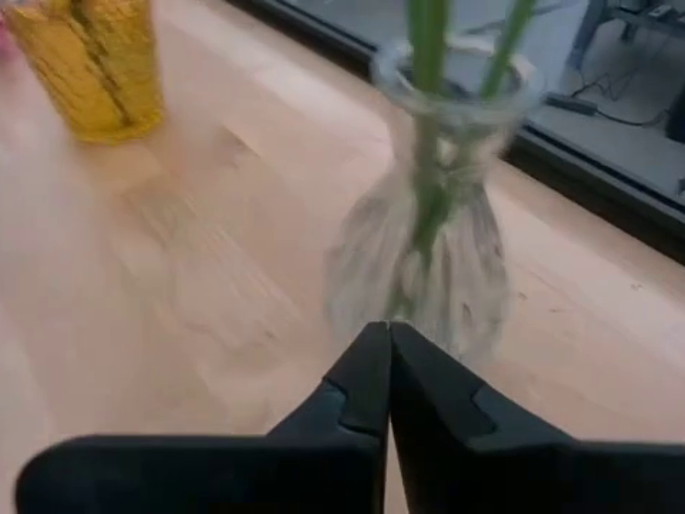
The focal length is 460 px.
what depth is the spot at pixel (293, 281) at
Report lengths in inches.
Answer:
That's 8.1 in.
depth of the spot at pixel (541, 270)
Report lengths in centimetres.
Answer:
Looks like 21.8 cm.
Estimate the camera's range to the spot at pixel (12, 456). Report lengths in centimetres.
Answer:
That's 15.0 cm.
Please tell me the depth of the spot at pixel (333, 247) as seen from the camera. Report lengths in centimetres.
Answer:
Around 22.2 cm.
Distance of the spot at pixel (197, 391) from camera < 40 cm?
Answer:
Yep
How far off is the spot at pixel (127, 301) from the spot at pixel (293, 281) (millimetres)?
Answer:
Approximately 70 mm.
